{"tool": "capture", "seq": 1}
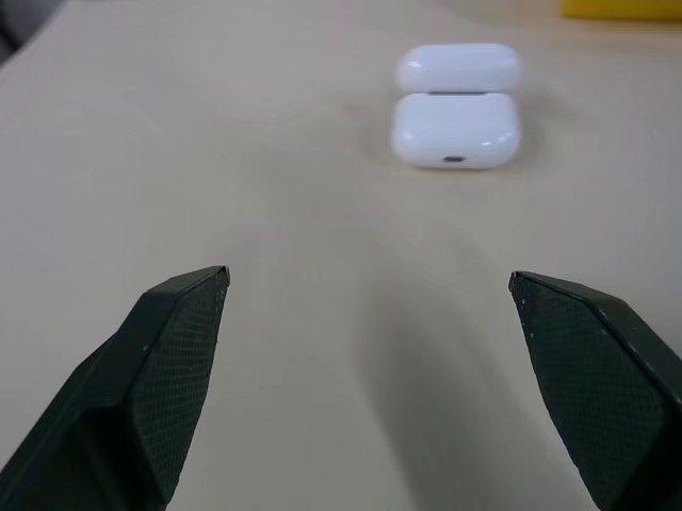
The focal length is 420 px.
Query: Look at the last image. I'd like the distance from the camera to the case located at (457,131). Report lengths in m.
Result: 0.162
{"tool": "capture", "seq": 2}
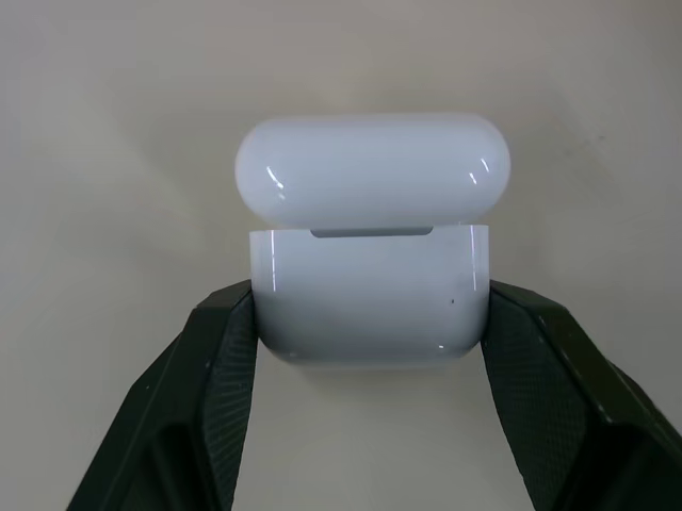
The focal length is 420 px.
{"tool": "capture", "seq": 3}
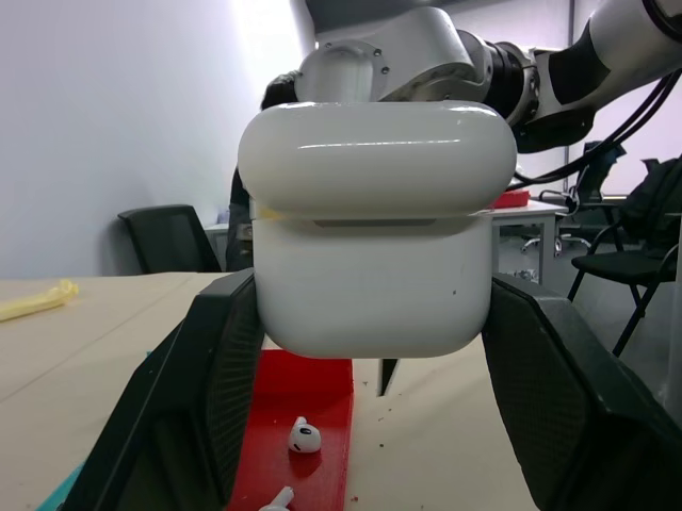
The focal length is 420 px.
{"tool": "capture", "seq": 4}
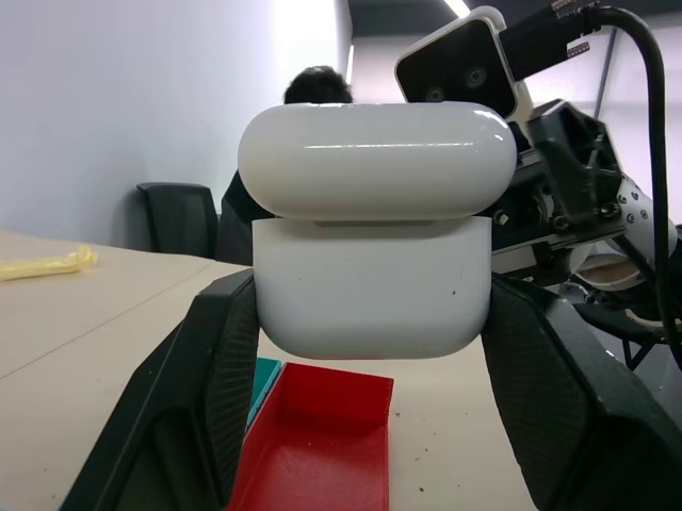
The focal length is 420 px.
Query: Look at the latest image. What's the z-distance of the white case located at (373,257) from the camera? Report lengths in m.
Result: 0.083
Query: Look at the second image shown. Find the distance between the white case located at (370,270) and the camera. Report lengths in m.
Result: 0.081
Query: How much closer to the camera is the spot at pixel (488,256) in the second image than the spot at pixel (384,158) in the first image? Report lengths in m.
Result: 0.086
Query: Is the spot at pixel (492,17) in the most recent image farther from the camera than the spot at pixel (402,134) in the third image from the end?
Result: yes
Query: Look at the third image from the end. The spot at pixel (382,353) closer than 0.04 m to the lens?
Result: no
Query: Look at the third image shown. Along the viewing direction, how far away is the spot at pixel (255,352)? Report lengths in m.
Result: 0.086
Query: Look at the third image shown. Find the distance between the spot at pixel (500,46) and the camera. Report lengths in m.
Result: 0.296
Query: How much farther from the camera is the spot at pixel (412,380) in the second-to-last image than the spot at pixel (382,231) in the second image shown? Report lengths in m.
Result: 0.235
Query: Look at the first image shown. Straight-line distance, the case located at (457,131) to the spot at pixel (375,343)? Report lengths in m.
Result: 0.091
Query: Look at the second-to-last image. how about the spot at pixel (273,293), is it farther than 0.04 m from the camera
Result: yes
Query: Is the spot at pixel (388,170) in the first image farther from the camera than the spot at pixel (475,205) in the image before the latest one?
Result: yes
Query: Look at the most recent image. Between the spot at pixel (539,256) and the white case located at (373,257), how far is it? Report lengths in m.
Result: 0.105
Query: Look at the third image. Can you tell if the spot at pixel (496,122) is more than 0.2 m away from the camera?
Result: no
